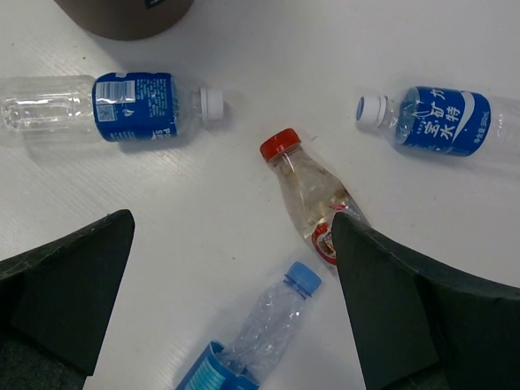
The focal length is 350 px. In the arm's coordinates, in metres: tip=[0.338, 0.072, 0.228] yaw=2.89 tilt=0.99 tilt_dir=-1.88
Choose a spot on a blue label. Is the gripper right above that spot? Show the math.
Blue label: pixel (135, 105)
Where the gripper would land: (222, 217)
Gap right in the image ≈ -0.077 m
Gap up in the image ≈ 0.096 m
Image right, in the arm's axes = (cos(yaw), sin(yaw)) = (cos(2.89), sin(2.89)) = (-0.969, 0.249)
Image up, in the arm's axes = (-sin(yaw), cos(yaw)) = (-0.249, -0.969)
Move = gap right × image right + gap up × image up = -0.077 × (-0.969, 0.249) + 0.096 × (-0.249, -0.969) = (0.051, -0.112) m
Target = tip + move = (0.338, 0.072) + (0.051, -0.112) = (0.389, -0.040) m
Length of the move = √(0.051² + (-0.112)²) = 0.123 m
Lined up (within 0.02 m)? 0.123 ≥ 0.02, so no
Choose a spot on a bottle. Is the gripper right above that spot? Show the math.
Bottle: pixel (316, 195)
Where the gripper would land: (222, 217)
Gap right in the image ≈ 0.090 m
Gap up in the image ≈ 0.021 m
Image right, in the arm's axes = (cos(yaw), sin(yaw)) = (cos(2.89), sin(2.89)) = (-0.969, 0.249)
Image up, in the arm's axes = (-sin(yaw), cos(yaw)) = (-0.249, -0.969)
Move = gap right × image right + gap up × image up = 0.090 × (-0.969, 0.249) + 0.021 × (-0.249, -0.969) = (-0.092, 0.002) m
Target = tip + move = (0.338, 0.072) + (-0.092, 0.002) = (0.246, 0.074) m
Length of the move = √((-0.092)² + 0.002²) = 0.092 m
Lined up (within 0.02 m)? 0.092 ≥ 0.02, so no
